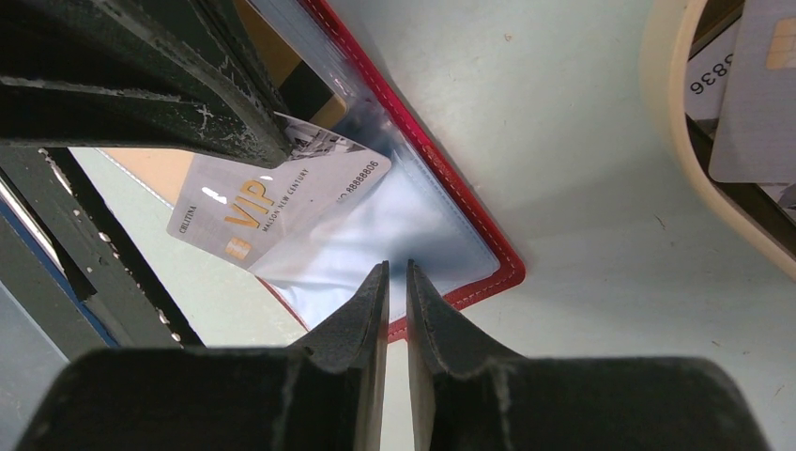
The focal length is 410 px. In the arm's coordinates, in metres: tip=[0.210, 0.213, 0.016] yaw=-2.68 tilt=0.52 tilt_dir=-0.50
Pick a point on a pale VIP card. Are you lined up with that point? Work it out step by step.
Pale VIP card: at (247, 204)
Going straight down, the gripper lands at: (403, 261)
Error right in the picture ≈ -0.053 m
Error up in the picture ≈ 0.024 m
Picture right, in the arm's axes = (cos(yaw), sin(yaw)) = (cos(-2.68), sin(-2.68)) = (-0.895, -0.445)
Picture up, in the arm's axes = (-sin(yaw), cos(yaw)) = (0.445, -0.895)
Move = error right × picture right + error up × picture up = -0.053 × (-0.895, -0.445) + 0.024 × (0.445, -0.895) = (0.058, 0.002) m
Target = tip + move = (0.210, 0.213) + (0.058, 0.002) = (0.268, 0.215) m
Length of the move = √(0.058² + 0.002²) = 0.058 m
Lined up (within 0.02 m)? 0.058 ≥ 0.02, so no
